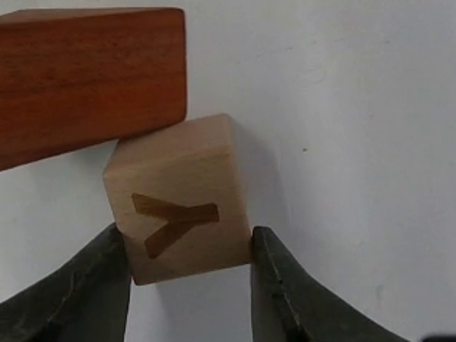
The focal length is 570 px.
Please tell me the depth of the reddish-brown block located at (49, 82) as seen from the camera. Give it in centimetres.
approx. 12.0 cm

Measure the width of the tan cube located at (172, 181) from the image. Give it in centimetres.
approx. 3.0 cm

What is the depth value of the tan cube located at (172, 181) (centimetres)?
approx. 12.7 cm

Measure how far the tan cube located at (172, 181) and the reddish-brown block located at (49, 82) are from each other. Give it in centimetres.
approx. 3.4 cm

